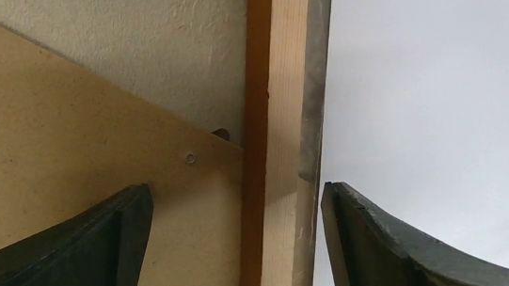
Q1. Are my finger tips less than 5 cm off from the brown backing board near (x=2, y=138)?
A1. no

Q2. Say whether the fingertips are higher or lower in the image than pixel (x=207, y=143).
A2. lower

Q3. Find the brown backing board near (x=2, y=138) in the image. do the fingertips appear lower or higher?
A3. lower

